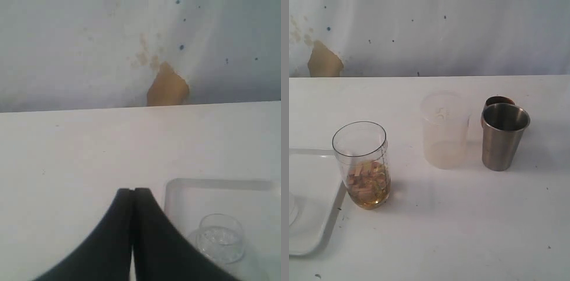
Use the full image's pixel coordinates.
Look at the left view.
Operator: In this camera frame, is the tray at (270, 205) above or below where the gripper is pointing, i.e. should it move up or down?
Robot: Down.
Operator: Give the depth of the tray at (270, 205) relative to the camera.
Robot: 38.5 cm.
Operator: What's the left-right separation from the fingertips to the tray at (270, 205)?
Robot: Right by 18.6 cm.
